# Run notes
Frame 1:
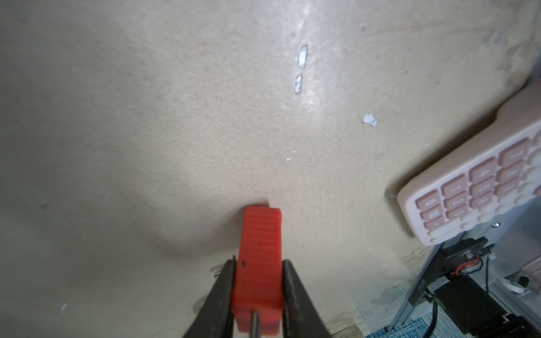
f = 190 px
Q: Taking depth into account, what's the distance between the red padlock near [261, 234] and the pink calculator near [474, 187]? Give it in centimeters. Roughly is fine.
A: 15
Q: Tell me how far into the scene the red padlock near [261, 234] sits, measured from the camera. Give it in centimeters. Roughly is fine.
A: 10
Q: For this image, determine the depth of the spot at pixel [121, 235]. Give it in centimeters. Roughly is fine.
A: 10
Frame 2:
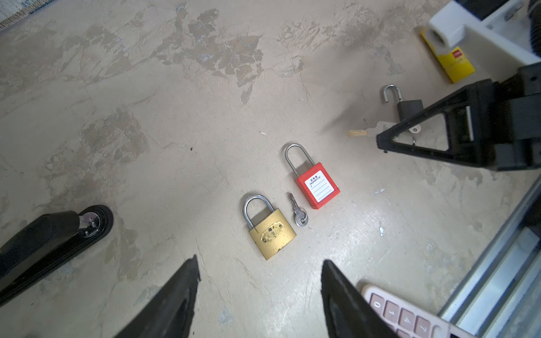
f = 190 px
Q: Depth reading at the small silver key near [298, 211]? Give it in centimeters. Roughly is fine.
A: 25
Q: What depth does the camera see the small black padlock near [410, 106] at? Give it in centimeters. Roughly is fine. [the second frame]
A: 28
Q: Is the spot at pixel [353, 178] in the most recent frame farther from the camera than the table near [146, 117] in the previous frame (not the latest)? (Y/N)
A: Y
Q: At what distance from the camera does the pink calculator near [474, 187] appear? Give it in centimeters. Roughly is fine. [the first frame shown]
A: 13
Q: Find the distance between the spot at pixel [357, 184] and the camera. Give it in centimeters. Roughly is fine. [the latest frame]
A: 27
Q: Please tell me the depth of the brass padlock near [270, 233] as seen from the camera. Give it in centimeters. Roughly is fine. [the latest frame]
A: 23
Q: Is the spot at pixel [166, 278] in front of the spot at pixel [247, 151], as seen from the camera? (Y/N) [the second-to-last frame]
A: N
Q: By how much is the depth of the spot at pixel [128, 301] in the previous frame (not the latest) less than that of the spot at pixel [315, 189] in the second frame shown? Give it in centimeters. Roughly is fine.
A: 12
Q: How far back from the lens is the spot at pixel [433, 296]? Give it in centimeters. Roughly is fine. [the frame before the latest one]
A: 31
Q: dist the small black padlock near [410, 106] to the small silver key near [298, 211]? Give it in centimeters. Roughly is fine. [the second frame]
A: 22
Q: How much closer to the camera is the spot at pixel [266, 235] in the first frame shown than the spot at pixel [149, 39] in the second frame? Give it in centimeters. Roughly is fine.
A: 21
